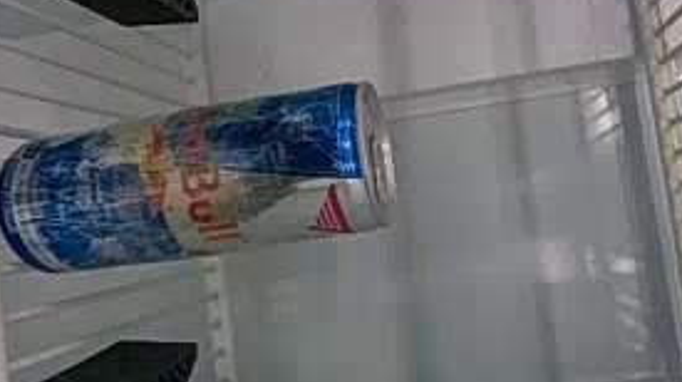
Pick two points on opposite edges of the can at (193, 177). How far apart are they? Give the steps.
Real size ≈ 4.9 cm
Endpoints: (182, 113), (207, 255)
Size in the image = sqrt((207 - 182)^2 + (255 - 113)^2) = 144 px
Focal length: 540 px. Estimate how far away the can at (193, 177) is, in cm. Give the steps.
Depth = focal length * real size / size in the image = 540 * 4.9 / 144 = 18.4 cm
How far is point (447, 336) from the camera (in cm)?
33.2
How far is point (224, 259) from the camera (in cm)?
34.4
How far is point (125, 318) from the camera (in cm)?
37.0
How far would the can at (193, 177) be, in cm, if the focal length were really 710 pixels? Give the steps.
Depth = focal length * real size / size in the image = 710 * 4.9 / 144 = 24.2 cm
